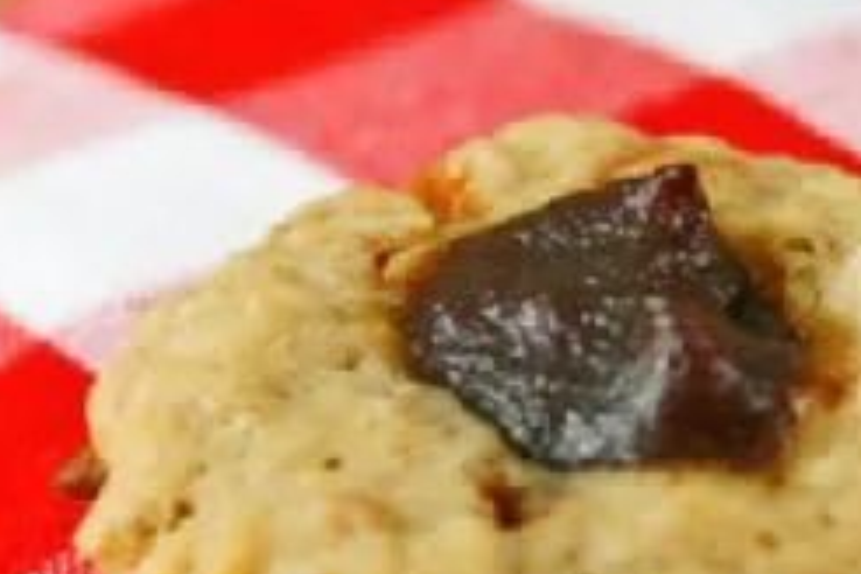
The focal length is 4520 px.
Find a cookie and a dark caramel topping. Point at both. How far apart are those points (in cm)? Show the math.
Cookie: at (603, 551), depth ≈ 27.8 cm
Dark caramel topping: at (610, 330), depth ≈ 28.7 cm
Gap in the image plane ≈ 1.4 cm
Depth gap = 28.7 - 27.8 = 0.9 cm
Straight-line distance = sqrt(gap in the image plane^2 + depth gap^2) = sqrt(1.4^2 + 0.9^2) = 1.7 cm
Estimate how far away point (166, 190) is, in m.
0.35
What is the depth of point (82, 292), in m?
0.33
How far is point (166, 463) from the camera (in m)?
0.29
